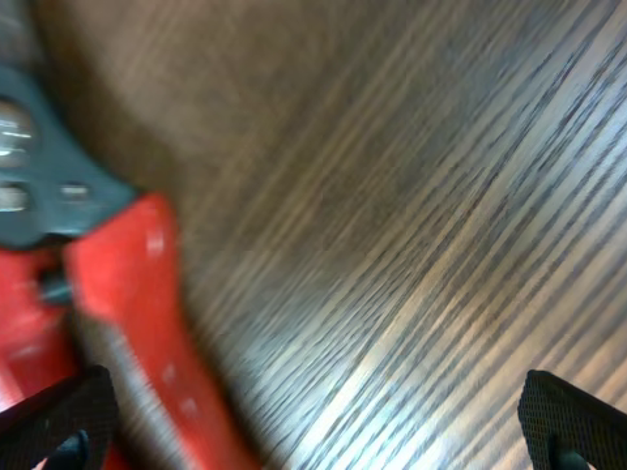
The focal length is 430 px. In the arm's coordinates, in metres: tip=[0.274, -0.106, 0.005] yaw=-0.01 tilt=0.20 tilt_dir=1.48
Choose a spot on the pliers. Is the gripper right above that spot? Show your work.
Pliers: at (39, 196)
Spot straight below the gripper: (317, 352)
Gap right in the image ≈ -0.058 m
Gap up in the image ≈ 0.042 m
Image right, in the arm's axes = (cos(yaw), sin(yaw)) = (cos(-0.01), sin(-0.01)) = (1.000, -0.010)
Image up, in the arm's axes = (-sin(yaw), cos(yaw)) = (0.010, 1.000)
Move = gap right × image right + gap up × image up = -0.058 × (1.000, -0.010) + 0.042 × (0.010, 1.000) = (-0.058, 0.043) m
Target = tip + move = (0.274, -0.106) + (-0.058, 0.043) = (0.216, -0.063) m
Distance to move = √((-0.058)² + 0.043²) = 0.072 m
Lined up (within 0.02 m)? 0.072 ≥ 0.02, so no
